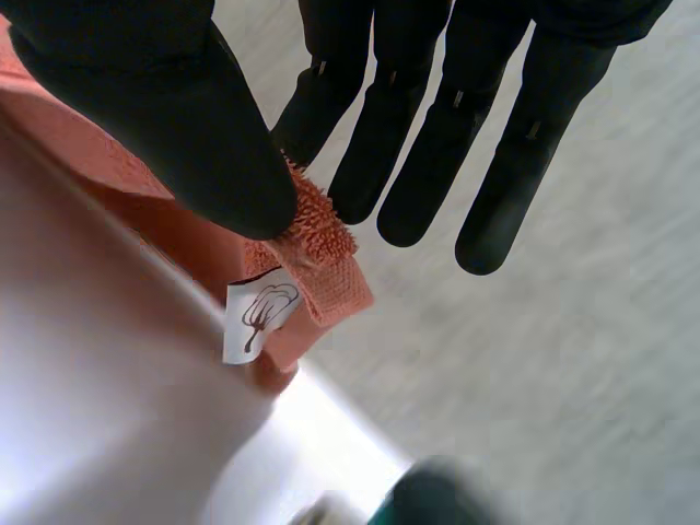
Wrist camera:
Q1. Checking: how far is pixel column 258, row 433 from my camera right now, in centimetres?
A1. About 38.1 centimetres.

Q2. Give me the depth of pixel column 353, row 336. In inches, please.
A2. About 21.6 inches.

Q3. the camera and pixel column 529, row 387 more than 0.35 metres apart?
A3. Yes.

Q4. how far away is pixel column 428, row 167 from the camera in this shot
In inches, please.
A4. About 5.1 inches.

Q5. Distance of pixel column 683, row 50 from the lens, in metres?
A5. About 0.439 metres.

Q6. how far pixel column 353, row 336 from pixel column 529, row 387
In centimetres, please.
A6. About 21.8 centimetres.

